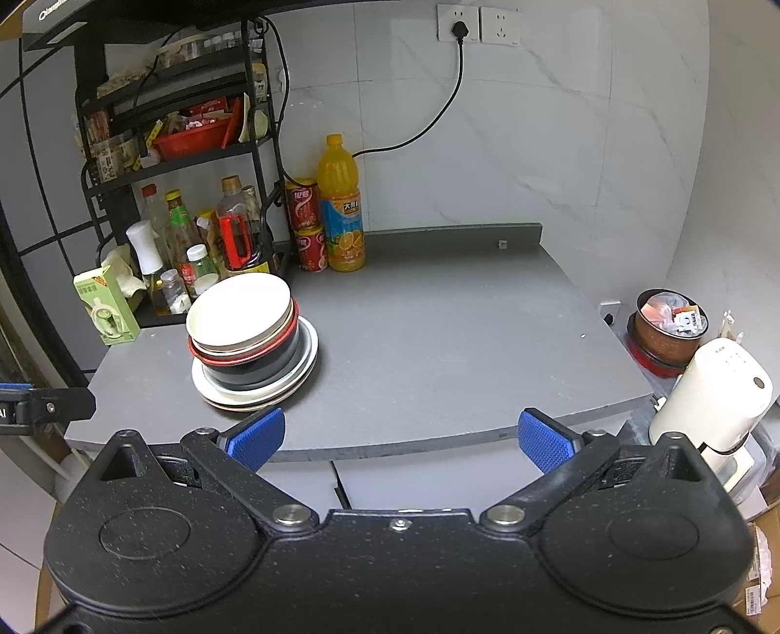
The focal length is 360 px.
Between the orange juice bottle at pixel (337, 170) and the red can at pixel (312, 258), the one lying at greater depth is the red can.
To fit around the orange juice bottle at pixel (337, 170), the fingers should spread 7.7 cm.
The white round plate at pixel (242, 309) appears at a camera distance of 45.7 cm.
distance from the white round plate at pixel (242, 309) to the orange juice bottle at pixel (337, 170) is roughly 33.0 cm
